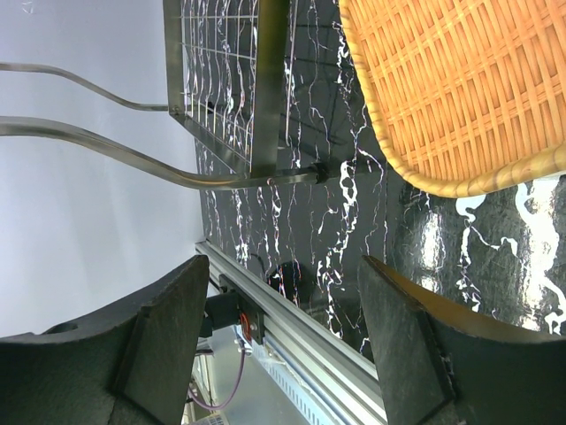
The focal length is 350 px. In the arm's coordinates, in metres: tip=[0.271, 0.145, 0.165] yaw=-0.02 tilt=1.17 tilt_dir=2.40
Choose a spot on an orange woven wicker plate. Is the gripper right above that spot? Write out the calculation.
Orange woven wicker plate: pixel (462, 79)
Where the gripper would land: (492, 219)
Offset right in the picture ~ -0.003 m
Offset up in the picture ~ 0.083 m
Picture right, in the arm's axes = (cos(yaw), sin(yaw)) = (cos(-0.02), sin(-0.02)) = (1.000, -0.020)
Picture up, in the arm's axes = (-sin(yaw), cos(yaw)) = (0.020, 1.000)
Move = offset right * picture right + offset up * picture up = -0.003 * (1.000, -0.020) + 0.083 * (0.020, 1.000) = (-0.001, 0.083) m
Goal = tip + move = (0.271, 0.145) + (-0.001, 0.083) = (0.270, 0.228) m
Distance to move = sqrt((-0.001)**2 + 0.083**2) = 0.083 m
Lined up (within 0.02 m)? 0.083 >= 0.02, so no
